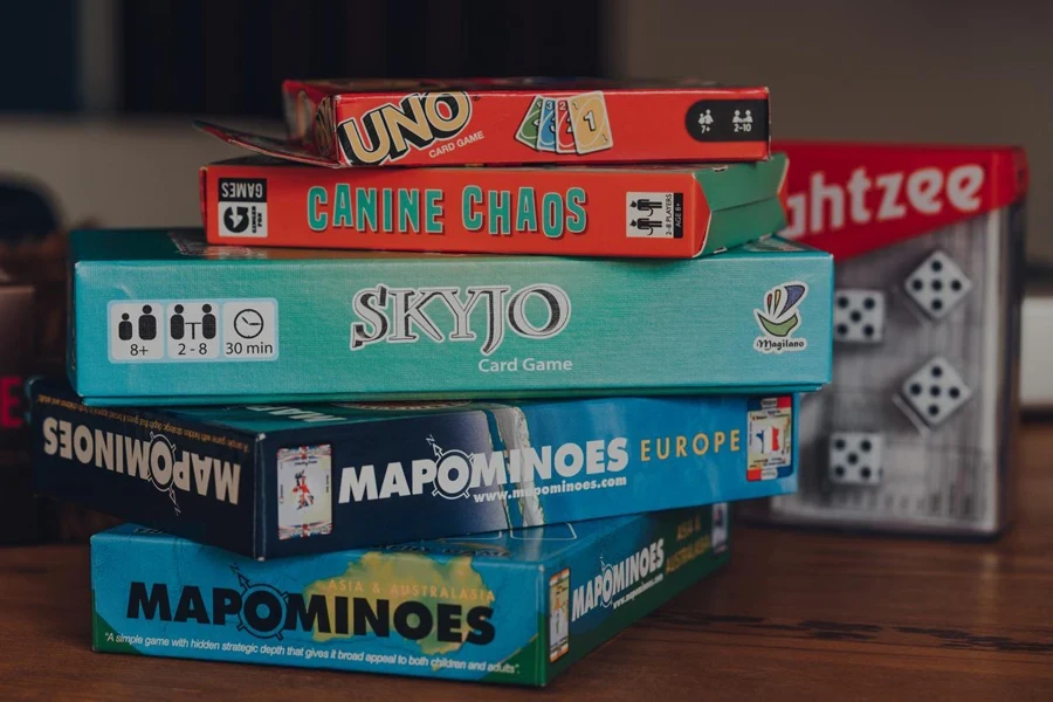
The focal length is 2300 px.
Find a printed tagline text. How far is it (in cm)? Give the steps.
Pixel: (314, 653)
Endpoints: (107, 639), (517, 670)
Apparent span = sqrt((517 - 107)**2 + (670 - 639)**2) = 411 px
Actual span ~ 10.0 cm
Distance from the camera = focal length * actual span / apparent span = 2300 * 10.0 / 411 = 56.0 cm
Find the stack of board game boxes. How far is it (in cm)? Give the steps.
Pixel: (427, 372)
Endpoints: (41, 489), (813, 249)
Apparent span = sqrt((813 - 41)**2 + (489 - 249)**2) = 808 px
Actual span ~ 20.8 cm
Distance from the camera = focal length * actual span / apparent span = 2300 * 20.8 / 808 = 59.2 cm
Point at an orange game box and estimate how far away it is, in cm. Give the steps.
Pixel: (495, 206)
Endpoints: (205, 206), (780, 211)
Apparent span = sqrt((780 - 205)**2 + (211 - 206)**2) = 575 px
Actual span ~ 15.0 cm
Distance from the camera = focal length * actual span / apparent span = 2300 * 15.0 / 575 = 60.0 cm
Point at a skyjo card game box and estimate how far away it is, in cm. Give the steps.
Pixel: (438, 324)
Endpoints: (75, 318), (830, 324)
Apparent span = sqrt((830 - 75)**2 + (324 - 318)**2) = 755 px
Actual span ~ 19.5 cm
Distance from the camera = focal length * actual span / apparent span = 2300 * 19.5 / 755 = 59.4 cm
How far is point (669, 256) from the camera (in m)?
0.591
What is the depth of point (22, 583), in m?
0.623
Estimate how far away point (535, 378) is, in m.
0.595
